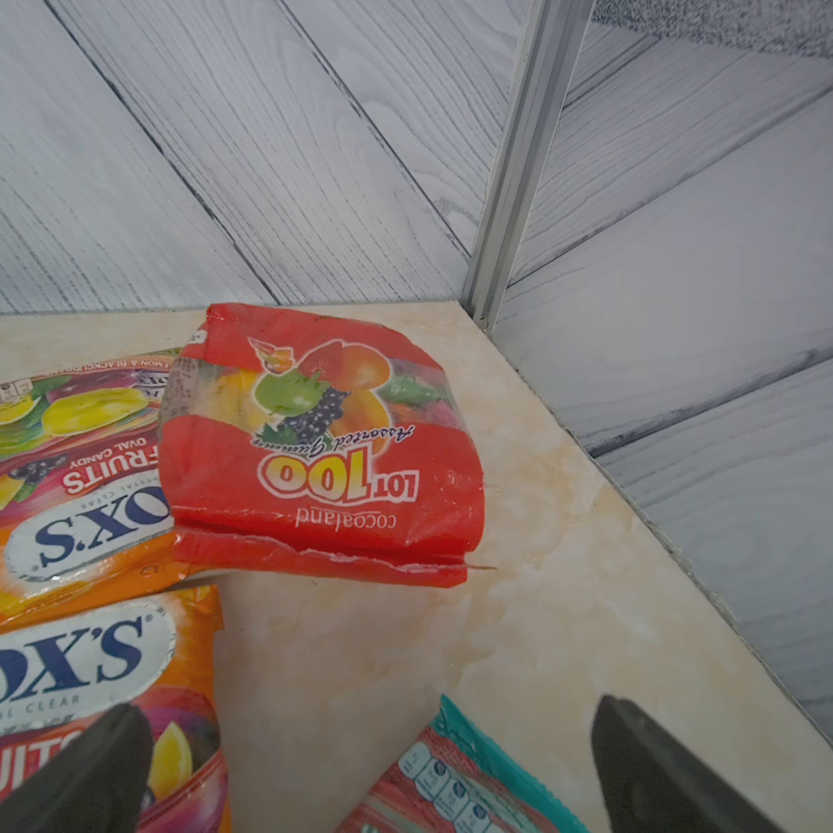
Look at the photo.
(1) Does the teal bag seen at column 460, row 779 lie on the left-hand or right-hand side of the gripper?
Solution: right
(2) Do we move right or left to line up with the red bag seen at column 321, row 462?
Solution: left
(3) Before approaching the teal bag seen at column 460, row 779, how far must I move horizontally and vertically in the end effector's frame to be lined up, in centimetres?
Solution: 2.9 cm to the right / 7.9 cm down
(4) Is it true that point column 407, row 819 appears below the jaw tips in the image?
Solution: yes
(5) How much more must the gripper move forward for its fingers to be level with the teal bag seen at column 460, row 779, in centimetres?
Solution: about 3.3 cm
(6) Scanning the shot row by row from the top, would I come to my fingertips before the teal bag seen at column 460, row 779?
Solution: yes
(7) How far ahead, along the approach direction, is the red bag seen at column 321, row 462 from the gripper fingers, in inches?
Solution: about 4.2 in
